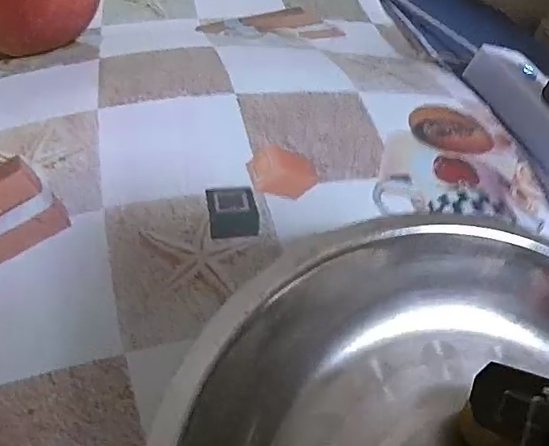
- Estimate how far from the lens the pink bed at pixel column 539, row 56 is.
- I'd need a view that shows the pink bed, and this one doesn't.
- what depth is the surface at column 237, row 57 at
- 10.7 inches
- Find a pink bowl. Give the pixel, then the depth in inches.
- This image doesn't seem to have a pink bowl in it.
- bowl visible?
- Yes
